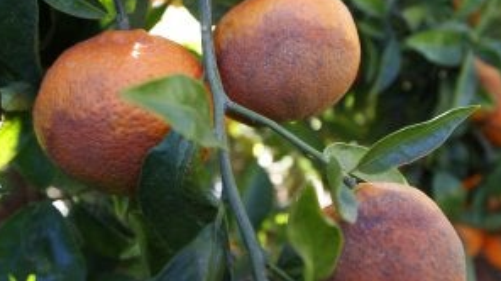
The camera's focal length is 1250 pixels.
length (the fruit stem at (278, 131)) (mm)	42
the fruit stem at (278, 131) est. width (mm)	3
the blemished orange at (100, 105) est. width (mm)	60
